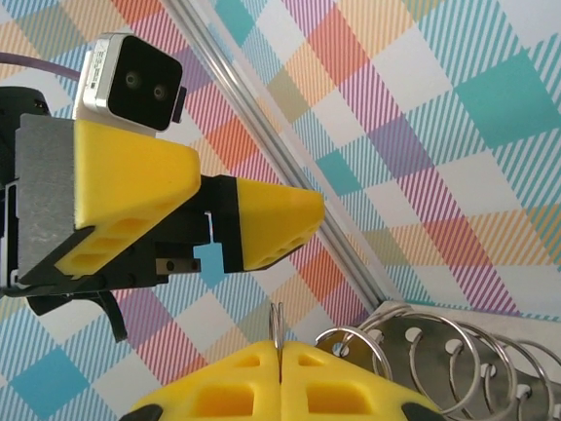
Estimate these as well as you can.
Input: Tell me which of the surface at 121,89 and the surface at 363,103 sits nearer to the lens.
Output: surface at 121,89
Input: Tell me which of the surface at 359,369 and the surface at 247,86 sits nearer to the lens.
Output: surface at 359,369
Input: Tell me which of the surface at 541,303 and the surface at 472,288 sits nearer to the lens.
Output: surface at 541,303
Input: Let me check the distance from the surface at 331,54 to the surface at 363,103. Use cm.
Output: 8.9
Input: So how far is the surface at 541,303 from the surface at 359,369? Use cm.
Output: 59.6
